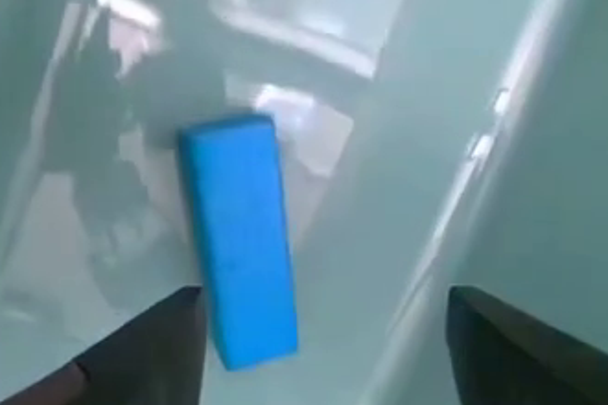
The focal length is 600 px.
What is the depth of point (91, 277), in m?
0.17
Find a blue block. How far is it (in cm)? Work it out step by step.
Pixel: (233, 173)
Opposite edges: (199, 250), (286, 233)
Size in pixels = sqrt((286 - 199)^2 + (250 - 233)^2) = 89 px
Real size: about 2.5 cm
Distance from the camera = focal length * real size / size in pixels = 600 * 2.5 / 89 = 16.9 cm
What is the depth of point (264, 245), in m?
0.17
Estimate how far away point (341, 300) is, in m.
0.21
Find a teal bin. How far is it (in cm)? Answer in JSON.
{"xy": [538, 48], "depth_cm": 20.4}
